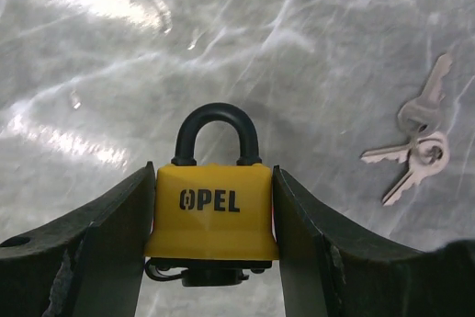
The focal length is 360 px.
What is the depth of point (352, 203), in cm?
18.6
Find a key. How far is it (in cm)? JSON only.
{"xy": [419, 115], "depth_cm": 17.2}
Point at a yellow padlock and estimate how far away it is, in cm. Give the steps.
Position in the image: (213, 209)
Edge pixels: (211, 103), (211, 285)
Apparent size = 285 - 103 = 182 px
Actual size ≈ 7.0 cm
Depth = focal length · actual size / apparent size = 360 · 7.0 / 182 = 13.8 cm
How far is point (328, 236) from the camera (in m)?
0.08
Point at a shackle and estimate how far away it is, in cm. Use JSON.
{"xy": [225, 112], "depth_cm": 14.8}
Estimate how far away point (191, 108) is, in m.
0.18
